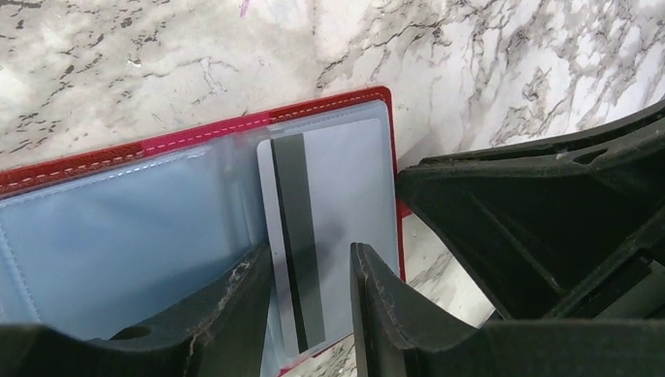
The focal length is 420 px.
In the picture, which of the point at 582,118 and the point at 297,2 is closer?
the point at 297,2

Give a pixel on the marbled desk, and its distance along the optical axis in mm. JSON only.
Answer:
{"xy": [112, 39], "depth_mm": 112}

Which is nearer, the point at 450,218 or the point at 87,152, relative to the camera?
the point at 87,152

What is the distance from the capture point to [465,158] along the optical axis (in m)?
0.174

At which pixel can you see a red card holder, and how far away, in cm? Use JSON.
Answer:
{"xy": [62, 169], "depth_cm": 10.9}

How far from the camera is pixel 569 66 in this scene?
282 millimetres

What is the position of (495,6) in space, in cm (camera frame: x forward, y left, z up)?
(21.7, -8.4, 9.3)

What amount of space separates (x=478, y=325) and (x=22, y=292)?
246 mm

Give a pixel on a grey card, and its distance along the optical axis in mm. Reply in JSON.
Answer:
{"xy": [345, 184], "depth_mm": 163}

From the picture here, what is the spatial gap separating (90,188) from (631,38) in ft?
1.329

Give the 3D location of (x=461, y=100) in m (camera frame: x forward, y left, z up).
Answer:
(0.214, -0.065, 0.044)

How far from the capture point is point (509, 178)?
140 millimetres

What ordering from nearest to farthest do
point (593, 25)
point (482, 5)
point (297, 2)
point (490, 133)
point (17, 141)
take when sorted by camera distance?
point (17, 141)
point (297, 2)
point (482, 5)
point (490, 133)
point (593, 25)

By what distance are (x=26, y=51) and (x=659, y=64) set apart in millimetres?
497

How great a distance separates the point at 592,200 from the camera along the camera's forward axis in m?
0.123

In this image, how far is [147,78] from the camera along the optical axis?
0.391 feet

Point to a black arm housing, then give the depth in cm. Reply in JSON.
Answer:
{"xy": [578, 215], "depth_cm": 12.8}

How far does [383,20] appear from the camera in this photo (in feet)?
0.561

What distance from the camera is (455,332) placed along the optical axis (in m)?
0.073

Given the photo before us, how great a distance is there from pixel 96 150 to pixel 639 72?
43.1 centimetres

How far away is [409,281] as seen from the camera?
0.215 meters
